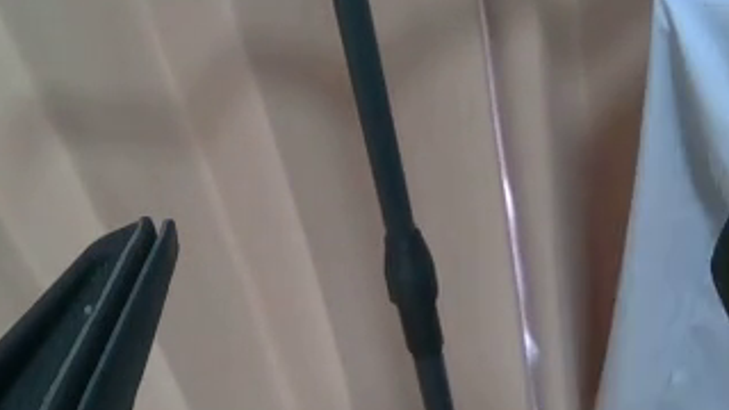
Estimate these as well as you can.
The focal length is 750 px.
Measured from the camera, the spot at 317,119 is 26 in away.
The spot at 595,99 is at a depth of 26 in.
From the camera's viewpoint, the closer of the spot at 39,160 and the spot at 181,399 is the spot at 39,160.
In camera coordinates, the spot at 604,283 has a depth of 30 in.
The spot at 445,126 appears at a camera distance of 26 in.
